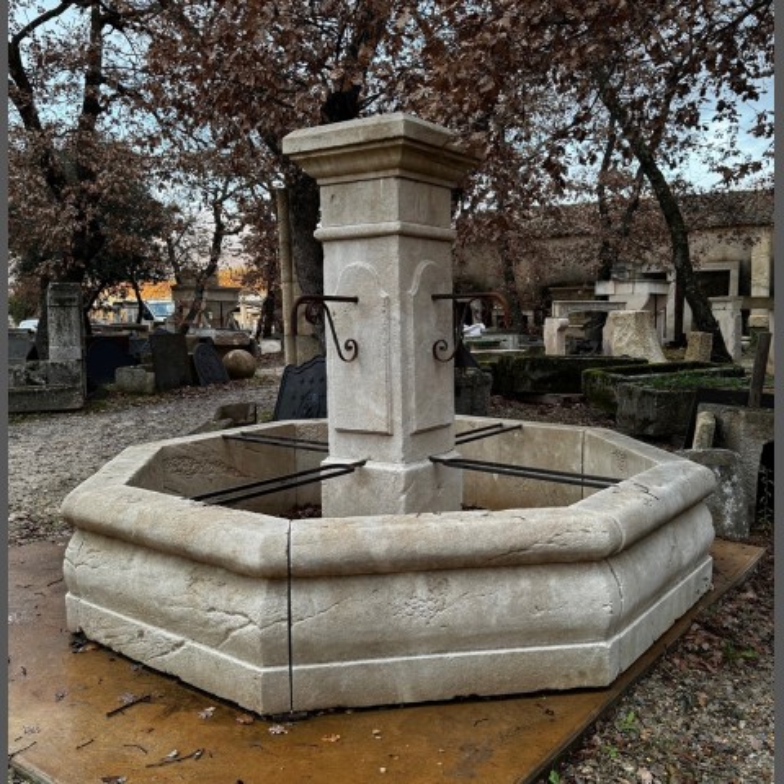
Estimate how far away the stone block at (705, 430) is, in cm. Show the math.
Edges: (708, 411), (701, 449)
Actual span ≈ 27.1 cm
Apparent span = √((708 − 701)² + (449 − 411)²) = 39 px
Focal length ≈ 770 px
Depth = focal length × actual span / apparent span = 770 × 27.1 / 39 = 535.1 cm
